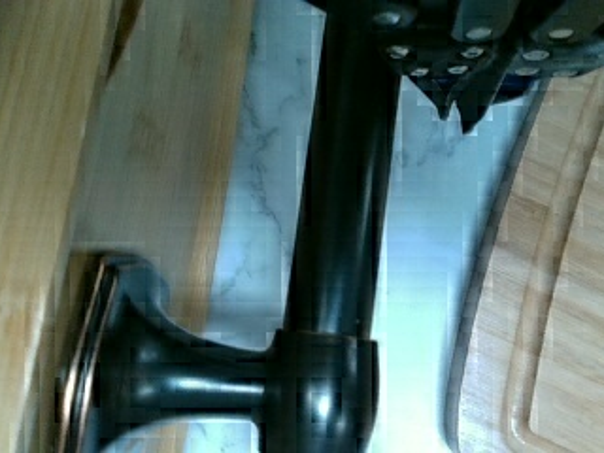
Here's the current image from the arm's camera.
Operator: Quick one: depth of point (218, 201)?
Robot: 22.8 cm
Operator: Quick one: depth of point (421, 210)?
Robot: 23.0 cm
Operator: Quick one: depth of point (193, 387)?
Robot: 11.8 cm
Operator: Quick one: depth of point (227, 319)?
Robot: 22.9 cm
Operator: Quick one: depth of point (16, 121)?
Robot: 10.0 cm
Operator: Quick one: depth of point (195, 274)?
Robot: 21.2 cm
